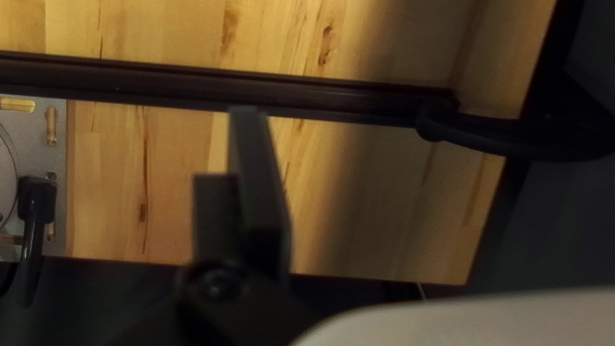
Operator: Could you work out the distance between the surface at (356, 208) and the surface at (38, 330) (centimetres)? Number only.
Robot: 29.2
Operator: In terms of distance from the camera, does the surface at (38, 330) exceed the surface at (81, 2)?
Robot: Yes.
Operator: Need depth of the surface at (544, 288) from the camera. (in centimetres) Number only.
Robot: 56.5
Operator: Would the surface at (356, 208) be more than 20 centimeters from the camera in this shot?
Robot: Yes.
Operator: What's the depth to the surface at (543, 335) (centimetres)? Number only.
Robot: 8.0
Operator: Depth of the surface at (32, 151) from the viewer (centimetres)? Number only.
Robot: 46.7
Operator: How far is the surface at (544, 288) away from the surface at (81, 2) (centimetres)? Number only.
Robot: 37.2
